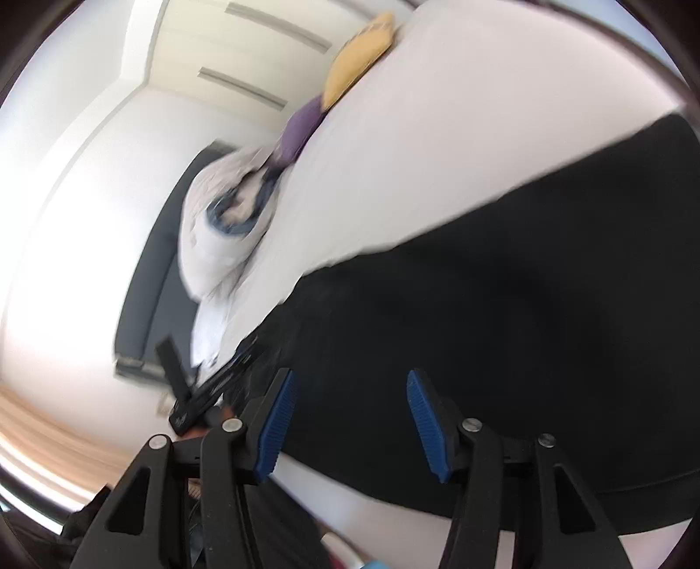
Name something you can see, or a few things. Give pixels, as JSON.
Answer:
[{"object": "pants", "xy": [503, 328]}]

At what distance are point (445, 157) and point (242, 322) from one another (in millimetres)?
765

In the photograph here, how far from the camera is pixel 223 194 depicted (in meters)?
0.923

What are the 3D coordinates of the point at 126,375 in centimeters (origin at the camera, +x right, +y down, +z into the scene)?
(-140.4, 47.4, 119.1)

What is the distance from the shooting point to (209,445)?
2.61 inches

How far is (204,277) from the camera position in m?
1.010

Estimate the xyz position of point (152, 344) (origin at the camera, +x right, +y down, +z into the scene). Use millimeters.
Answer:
(-1214, 273, 1304)

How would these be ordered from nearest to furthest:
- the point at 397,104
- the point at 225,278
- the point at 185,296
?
1. the point at 397,104
2. the point at 225,278
3. the point at 185,296

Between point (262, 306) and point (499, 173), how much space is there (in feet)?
1.955

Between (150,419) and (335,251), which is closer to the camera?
(335,251)

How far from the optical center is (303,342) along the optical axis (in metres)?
0.349

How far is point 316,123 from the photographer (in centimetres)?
90.4

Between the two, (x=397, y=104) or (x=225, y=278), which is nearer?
(x=397, y=104)

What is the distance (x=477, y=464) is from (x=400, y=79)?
0.619 meters

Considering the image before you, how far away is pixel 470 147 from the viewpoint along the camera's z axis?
208mm

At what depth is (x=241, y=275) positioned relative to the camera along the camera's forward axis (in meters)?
1.080

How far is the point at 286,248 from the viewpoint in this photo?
2.031 feet

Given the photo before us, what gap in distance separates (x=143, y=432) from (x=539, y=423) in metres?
1.983
